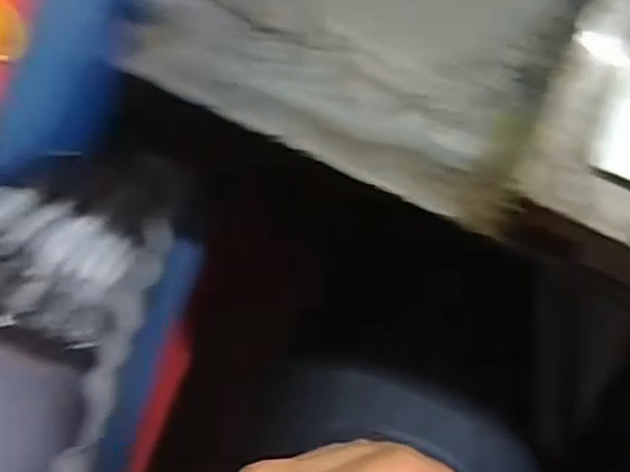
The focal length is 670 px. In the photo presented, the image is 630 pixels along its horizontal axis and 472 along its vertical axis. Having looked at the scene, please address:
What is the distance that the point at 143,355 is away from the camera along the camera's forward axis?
0.368m

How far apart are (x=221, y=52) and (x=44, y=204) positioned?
0.536 ft

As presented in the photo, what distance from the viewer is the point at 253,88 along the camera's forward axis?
258mm

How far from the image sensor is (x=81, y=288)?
36.8cm

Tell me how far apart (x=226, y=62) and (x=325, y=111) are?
0.128ft

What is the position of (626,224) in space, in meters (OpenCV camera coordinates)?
(0.107, -0.004, 0.216)

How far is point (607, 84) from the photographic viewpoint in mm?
213

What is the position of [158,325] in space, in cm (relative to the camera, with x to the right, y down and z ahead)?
(-8.0, 4.9, 36.7)

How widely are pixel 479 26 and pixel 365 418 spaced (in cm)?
23.3

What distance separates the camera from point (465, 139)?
0.823ft

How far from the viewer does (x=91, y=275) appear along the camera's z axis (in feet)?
1.204

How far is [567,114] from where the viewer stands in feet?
0.717

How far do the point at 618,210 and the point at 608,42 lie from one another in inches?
2.19

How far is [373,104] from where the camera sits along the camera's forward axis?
0.256m

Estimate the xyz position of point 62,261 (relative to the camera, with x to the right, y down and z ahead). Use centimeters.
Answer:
(-12.6, 1.5, 36.8)

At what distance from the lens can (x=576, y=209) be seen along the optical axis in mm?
219

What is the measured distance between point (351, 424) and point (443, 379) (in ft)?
0.210

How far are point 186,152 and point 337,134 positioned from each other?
17.9 centimetres
